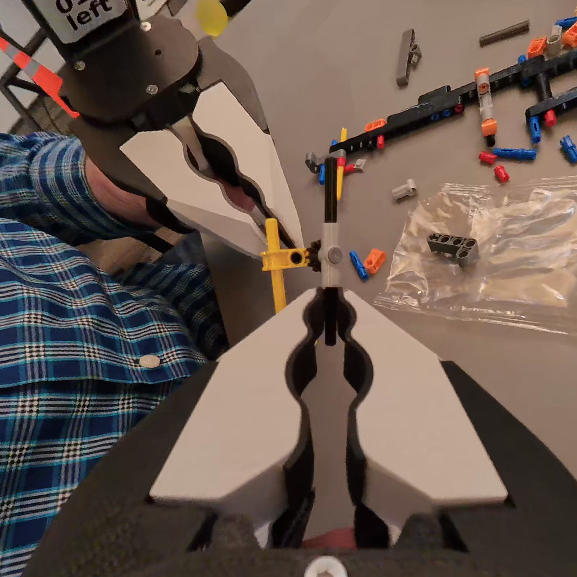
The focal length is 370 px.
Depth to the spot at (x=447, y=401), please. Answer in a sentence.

Its depth is about 8 cm.

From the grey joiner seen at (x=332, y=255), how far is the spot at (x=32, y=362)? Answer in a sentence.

It's about 15 cm.

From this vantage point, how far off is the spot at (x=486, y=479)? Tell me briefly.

6 cm, roughly.

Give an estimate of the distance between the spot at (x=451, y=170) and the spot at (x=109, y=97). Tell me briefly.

20 cm or so.

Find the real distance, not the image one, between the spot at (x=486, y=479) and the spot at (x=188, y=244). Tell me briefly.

Looks like 40 cm.

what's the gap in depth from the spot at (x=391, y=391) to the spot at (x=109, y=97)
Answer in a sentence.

It's 13 cm deeper.

